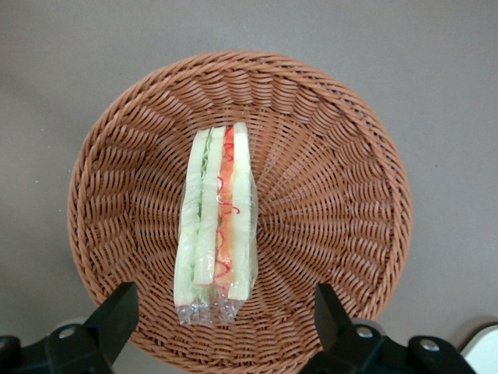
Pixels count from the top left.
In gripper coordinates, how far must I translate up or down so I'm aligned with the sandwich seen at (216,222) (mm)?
Up by 23 mm.
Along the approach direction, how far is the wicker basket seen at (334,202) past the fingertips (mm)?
134 mm.
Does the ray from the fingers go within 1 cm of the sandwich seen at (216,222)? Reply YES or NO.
NO.
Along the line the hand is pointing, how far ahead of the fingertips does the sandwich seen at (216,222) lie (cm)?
4.9 cm.
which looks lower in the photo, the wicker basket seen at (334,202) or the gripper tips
The gripper tips.
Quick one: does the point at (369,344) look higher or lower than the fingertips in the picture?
Lower.
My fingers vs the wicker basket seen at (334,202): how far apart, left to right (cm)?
Right by 9.4 cm.
